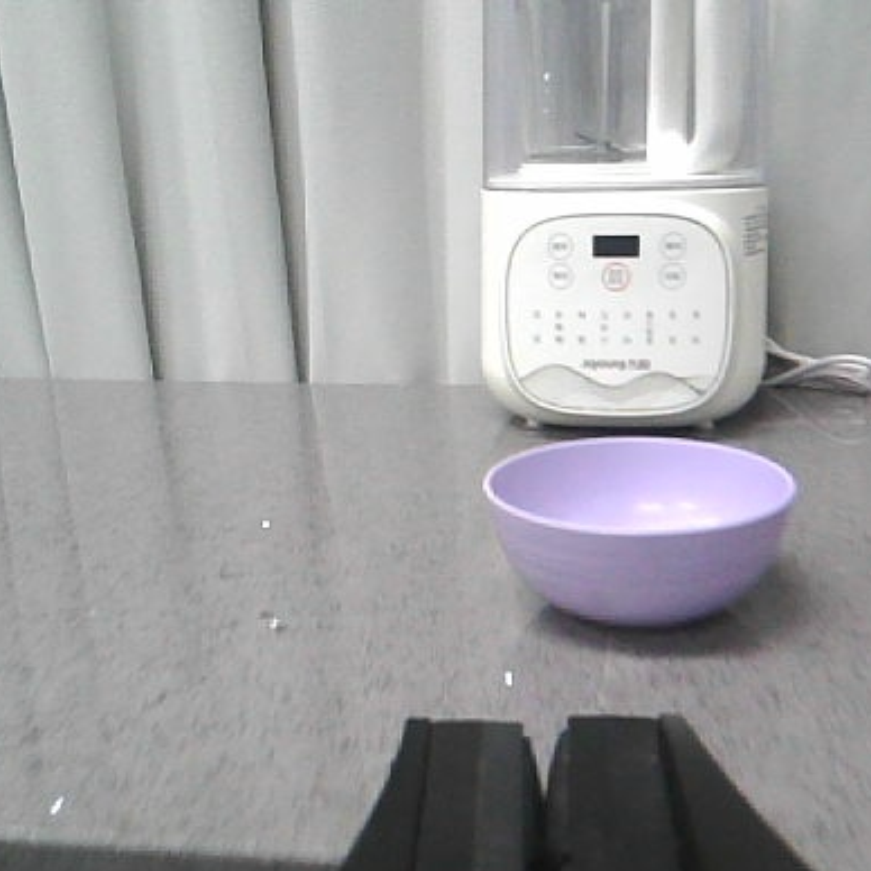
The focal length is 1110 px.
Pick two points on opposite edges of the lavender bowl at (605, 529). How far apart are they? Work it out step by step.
True size ≈ 11.4 cm
Endpoints: (495, 526), (780, 536)
Size in the image = √((780 - 495)² + (536 - 526)²) = 285 px
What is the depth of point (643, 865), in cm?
9.1
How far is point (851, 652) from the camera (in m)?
0.446
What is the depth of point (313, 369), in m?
0.961
